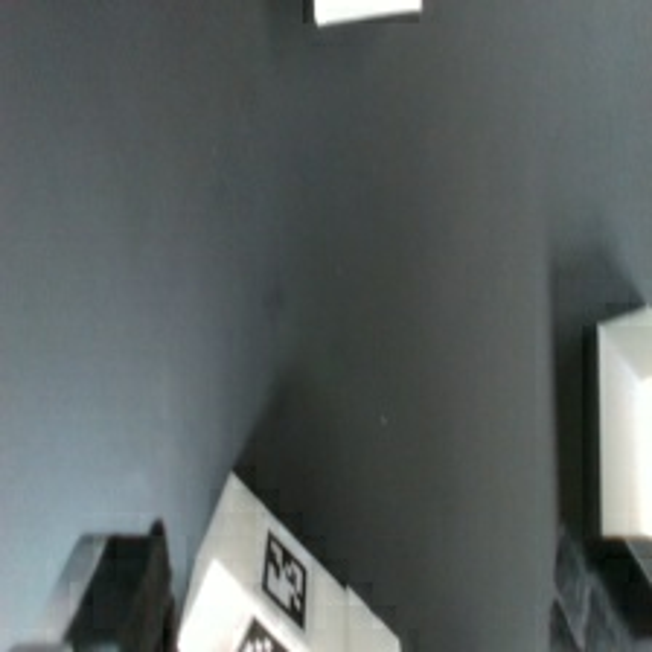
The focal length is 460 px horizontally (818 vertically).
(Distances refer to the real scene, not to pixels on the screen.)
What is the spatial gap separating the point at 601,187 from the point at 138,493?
19.9cm

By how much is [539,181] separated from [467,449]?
2.67 inches

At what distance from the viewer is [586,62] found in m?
0.165

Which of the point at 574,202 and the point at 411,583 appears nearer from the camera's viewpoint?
the point at 574,202

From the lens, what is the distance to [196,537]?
20.4 centimetres

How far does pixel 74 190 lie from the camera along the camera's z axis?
17.1 centimetres

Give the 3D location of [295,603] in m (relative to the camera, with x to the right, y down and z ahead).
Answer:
(-0.014, 0.064, 0.185)

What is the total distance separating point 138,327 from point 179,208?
0.033 metres

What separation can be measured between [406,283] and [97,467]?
0.136 metres

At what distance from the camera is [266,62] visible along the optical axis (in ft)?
0.535

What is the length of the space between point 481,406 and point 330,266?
0.072 m

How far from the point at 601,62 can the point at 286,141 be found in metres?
0.114

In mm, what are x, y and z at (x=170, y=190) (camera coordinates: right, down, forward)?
(-60, -27, 172)

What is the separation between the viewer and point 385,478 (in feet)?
0.653

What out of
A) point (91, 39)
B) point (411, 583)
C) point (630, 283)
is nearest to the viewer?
point (91, 39)

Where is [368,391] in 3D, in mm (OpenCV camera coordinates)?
(16, 16, 190)

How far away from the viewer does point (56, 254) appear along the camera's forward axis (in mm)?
176

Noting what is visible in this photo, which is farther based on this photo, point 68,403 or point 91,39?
point 68,403

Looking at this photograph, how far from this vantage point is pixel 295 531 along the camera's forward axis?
0.204 m

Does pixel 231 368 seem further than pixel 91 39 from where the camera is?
Yes

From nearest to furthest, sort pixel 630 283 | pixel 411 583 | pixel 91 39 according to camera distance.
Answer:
pixel 91 39 → pixel 630 283 → pixel 411 583

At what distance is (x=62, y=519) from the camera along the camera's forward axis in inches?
7.90

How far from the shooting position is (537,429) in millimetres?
195
